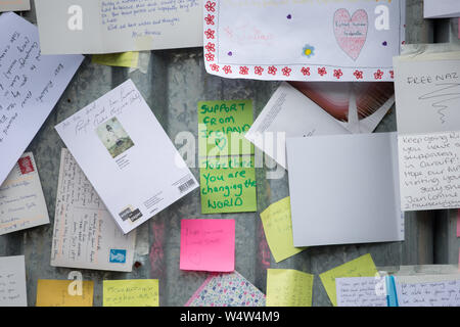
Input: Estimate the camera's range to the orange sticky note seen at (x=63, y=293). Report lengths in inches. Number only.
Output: 40.5
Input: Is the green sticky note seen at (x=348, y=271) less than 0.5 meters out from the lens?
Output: no
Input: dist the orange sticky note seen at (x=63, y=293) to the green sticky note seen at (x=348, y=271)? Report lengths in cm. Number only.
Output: 39.6
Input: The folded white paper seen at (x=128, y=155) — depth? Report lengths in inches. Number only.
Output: 39.2
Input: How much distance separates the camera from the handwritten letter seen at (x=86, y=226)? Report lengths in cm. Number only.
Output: 101.7
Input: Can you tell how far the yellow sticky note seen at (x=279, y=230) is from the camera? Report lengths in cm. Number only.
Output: 99.8
